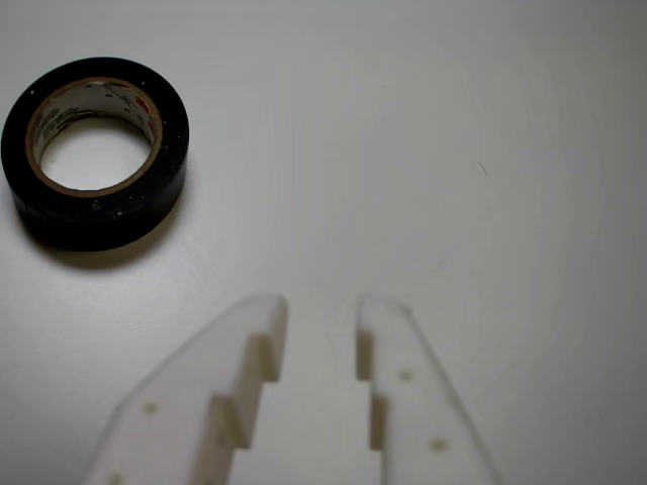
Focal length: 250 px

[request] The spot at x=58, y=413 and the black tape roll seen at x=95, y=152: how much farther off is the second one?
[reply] My estimate is 0.031 meters.
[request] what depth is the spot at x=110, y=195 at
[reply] I'd estimate 0.133 meters.
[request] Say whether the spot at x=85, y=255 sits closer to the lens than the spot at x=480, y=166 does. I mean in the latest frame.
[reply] Yes
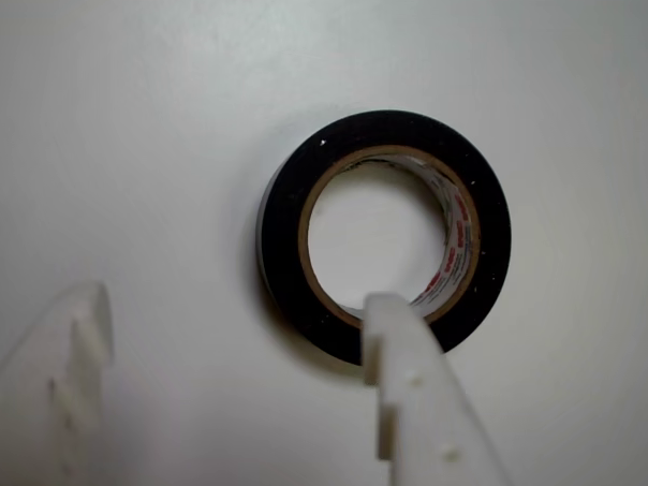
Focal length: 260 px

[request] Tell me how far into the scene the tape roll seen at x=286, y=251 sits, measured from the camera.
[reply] Close to 0.110 meters.
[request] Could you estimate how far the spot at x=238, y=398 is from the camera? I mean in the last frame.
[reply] Looks like 0.126 meters.
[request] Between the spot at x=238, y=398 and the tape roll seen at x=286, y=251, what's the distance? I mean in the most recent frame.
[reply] About 0.076 meters.
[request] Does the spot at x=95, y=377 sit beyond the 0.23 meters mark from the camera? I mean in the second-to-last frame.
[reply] No
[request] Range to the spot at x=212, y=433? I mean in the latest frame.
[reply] It's roughly 0.126 meters from the lens.
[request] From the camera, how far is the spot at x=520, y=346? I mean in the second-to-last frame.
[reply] Close to 0.167 meters.
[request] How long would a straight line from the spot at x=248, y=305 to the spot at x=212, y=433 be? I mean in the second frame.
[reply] About 0.063 meters apart.
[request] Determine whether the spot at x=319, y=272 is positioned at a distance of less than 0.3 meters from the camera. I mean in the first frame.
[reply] Yes
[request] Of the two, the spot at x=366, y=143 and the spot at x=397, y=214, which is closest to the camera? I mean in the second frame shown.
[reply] The spot at x=366, y=143 is nearer the lens.
